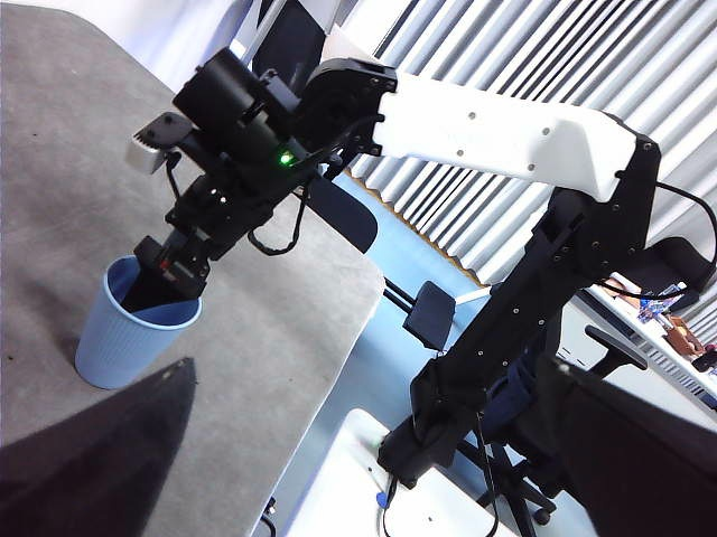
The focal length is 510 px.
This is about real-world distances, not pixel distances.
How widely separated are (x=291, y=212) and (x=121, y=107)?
0.322m

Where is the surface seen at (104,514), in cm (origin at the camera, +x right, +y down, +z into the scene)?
(-4.8, 4.5, 9.3)

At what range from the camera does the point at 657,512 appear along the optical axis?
8.8 centimetres

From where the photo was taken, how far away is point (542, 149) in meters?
0.400

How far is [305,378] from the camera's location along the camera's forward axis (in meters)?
0.639

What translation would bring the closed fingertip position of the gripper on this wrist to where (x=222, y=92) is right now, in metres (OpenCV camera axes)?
(-0.102, -0.152, 0.227)

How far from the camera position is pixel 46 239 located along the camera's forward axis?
55.0 cm

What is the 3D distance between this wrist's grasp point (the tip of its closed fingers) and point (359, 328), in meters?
0.668

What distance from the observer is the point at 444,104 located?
0.382 m

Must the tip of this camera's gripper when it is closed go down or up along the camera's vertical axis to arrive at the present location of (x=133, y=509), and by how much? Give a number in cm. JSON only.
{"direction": "down", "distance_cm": 2.2}

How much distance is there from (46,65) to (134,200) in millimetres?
299

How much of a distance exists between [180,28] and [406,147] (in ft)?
3.588

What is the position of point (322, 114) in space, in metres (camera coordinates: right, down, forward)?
(-0.033, -0.115, 0.379)

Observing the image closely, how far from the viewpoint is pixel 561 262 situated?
468mm

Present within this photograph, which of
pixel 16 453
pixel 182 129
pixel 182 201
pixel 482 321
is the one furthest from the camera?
pixel 482 321

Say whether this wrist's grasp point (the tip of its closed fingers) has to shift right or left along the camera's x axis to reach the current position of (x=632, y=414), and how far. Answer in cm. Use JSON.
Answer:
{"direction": "right", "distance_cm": 5.0}

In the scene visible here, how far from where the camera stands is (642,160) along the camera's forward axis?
1.322 ft

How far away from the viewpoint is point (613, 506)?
101 millimetres

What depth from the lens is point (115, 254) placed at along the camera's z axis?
596 mm

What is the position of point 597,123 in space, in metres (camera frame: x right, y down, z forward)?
(0.177, -0.112, 0.392)

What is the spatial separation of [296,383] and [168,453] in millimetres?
519

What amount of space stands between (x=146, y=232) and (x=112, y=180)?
0.097 metres

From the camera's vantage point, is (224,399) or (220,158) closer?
(220,158)

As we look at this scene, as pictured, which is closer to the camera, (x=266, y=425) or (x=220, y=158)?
(x=220, y=158)

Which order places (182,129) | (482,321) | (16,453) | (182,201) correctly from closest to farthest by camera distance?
(16,453) → (182,129) → (182,201) → (482,321)

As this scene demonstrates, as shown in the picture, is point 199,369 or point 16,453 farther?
point 199,369
